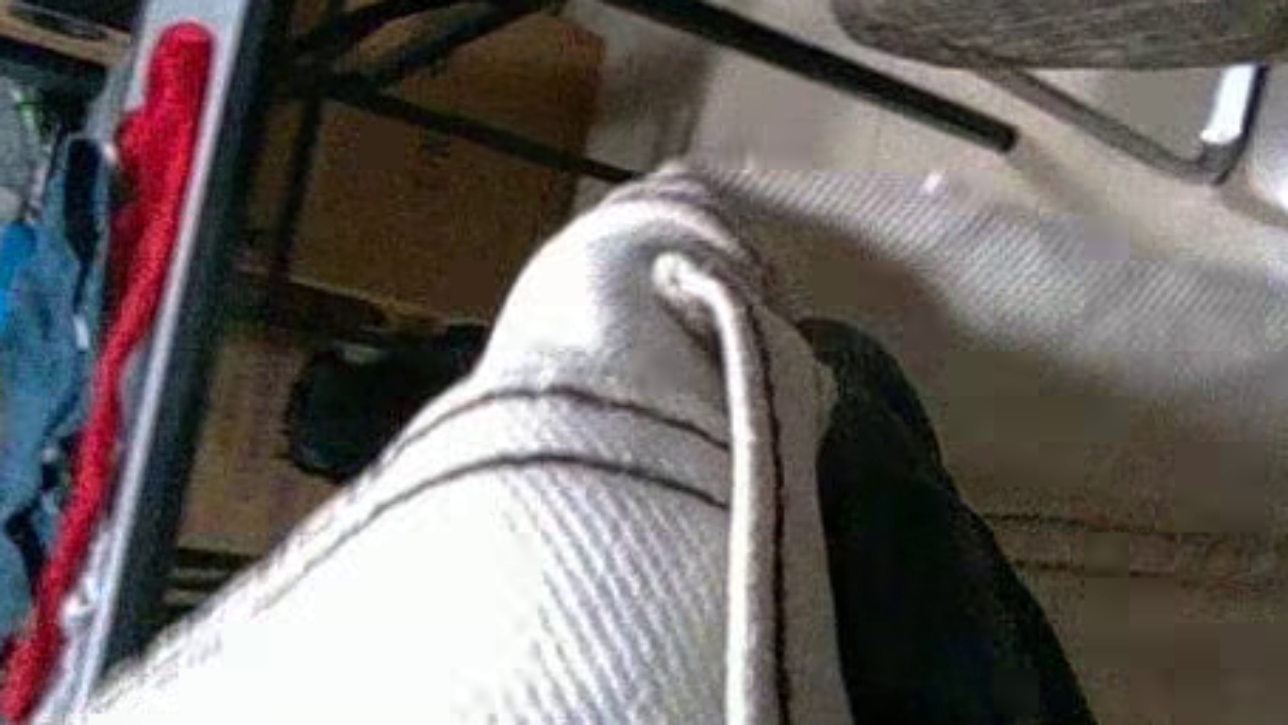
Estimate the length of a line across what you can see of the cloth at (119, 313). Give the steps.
Actual size ≈ 44.4 cm
Opposite edges: (38, 697), (181, 24)
Apparent size = √((181 - 38)² + (697 - 24)²) = 688 px
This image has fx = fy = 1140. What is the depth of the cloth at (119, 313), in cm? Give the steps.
Distance from the camera = focal length · actual size / apparent size = 1140 · 44.4 / 688 = 73.6 cm
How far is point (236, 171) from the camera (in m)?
0.694
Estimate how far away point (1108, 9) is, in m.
0.528
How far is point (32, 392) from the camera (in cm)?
84.5
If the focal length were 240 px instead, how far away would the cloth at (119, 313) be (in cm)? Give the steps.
Distance from the camera = focal length · actual size / apparent size = 240 · 44.4 / 688 = 15.5 cm
